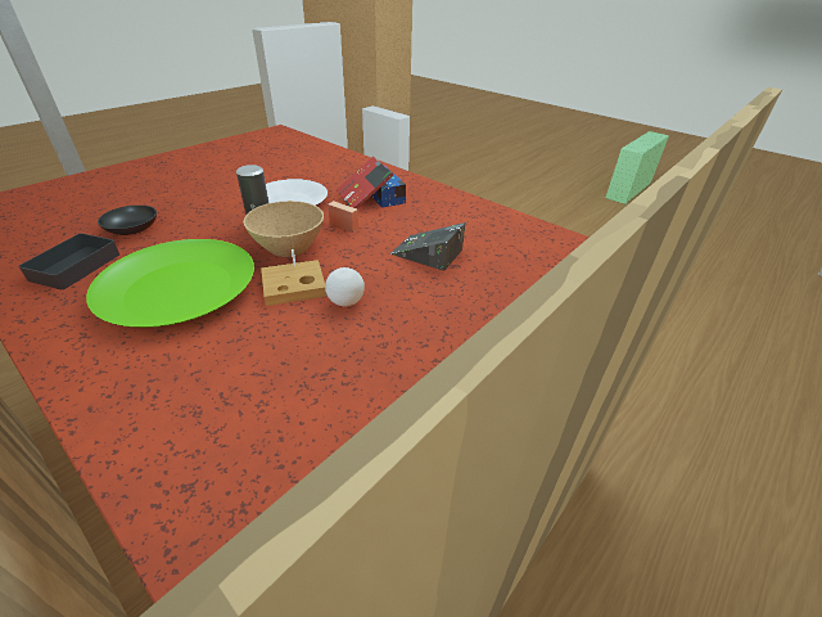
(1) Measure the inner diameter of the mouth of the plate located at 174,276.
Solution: 26.4 cm
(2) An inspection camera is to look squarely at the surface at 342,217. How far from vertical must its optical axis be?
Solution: 89°
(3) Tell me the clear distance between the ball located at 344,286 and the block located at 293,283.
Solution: 0.9 cm
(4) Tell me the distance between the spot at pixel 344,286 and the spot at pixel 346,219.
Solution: 28.9 cm
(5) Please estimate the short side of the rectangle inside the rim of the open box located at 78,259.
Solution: 8.4 cm
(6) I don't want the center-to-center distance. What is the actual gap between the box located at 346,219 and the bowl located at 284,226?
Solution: 4.9 cm
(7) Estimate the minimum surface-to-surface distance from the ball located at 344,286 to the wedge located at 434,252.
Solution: 14.7 cm
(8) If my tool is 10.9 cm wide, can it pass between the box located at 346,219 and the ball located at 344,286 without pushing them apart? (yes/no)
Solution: yes
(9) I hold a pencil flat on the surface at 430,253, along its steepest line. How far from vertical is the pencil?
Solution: 0°
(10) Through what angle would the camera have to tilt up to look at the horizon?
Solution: 39°
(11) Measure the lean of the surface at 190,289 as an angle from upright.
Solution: 90°
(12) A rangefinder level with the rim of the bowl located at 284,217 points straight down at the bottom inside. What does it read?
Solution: 6.4 cm
